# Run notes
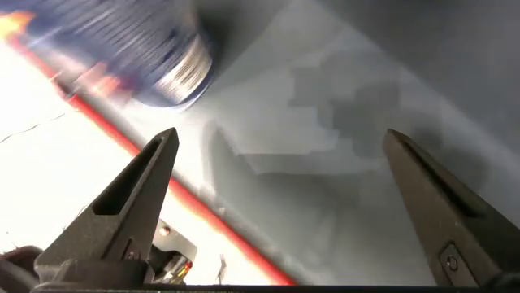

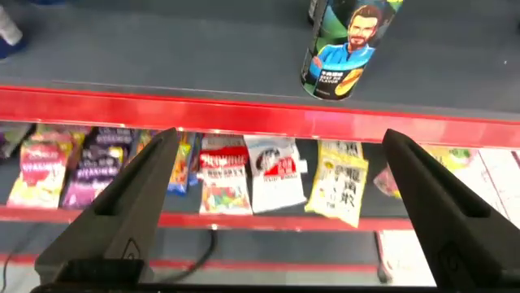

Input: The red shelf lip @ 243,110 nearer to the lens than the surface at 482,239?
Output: no
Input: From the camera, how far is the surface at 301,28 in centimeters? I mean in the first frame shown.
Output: 18.5cm
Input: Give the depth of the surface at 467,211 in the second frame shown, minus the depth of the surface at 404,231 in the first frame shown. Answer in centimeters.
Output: -8.6cm
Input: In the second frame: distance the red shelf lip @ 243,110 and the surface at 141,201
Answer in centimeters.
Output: 22.6cm
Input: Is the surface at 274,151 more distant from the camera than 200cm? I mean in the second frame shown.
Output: no
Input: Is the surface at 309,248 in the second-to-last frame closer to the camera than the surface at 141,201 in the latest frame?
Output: no
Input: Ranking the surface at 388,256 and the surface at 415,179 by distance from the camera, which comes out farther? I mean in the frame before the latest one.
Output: the surface at 388,256
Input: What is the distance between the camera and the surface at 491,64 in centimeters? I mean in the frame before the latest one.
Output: 18.1cm
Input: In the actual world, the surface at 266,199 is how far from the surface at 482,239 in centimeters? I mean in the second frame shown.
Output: 61.1cm
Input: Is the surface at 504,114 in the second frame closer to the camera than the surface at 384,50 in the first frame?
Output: no
